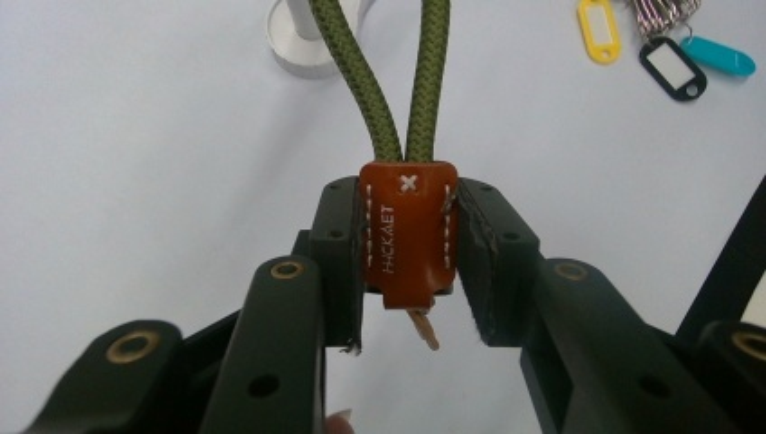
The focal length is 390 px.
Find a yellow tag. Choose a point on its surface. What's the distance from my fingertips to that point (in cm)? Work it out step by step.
Where the fingertips would meet: at (400, 200), depth ≈ 10.8 cm
Yellow tag: at (604, 38), depth ≈ 25.5 cm
Forward = object depth − fingertip depth = 25.5 − 10.8 = 14.7 cm
Right of the fingertips ≈ 14.0 cm
Down from the fingertips ≈ -11.2 cm
Distance = √(forward² + right² + down²) = √(14.7² + 14.0² + (-11.2)²) = 23.2 cm
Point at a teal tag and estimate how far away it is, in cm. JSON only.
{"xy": [714, 55], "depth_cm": 24.9}
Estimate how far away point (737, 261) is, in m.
0.24
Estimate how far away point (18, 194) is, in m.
0.24
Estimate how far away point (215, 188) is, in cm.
24.1
